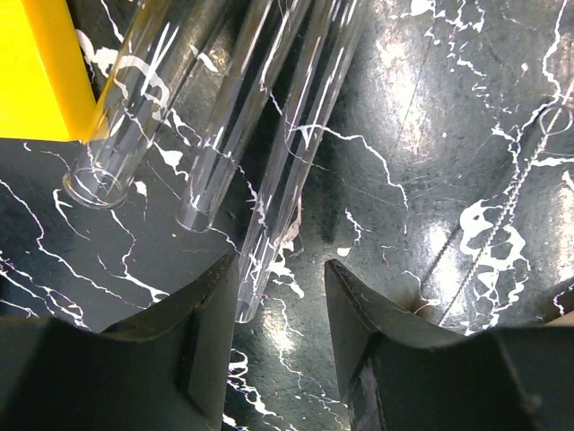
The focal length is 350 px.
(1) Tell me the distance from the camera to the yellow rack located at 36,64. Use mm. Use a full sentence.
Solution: The camera is 101 mm from the yellow rack located at 36,64.
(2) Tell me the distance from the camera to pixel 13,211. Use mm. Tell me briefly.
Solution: The camera is 153 mm from pixel 13,211.
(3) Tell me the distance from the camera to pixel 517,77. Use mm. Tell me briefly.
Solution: The camera is 111 mm from pixel 517,77.
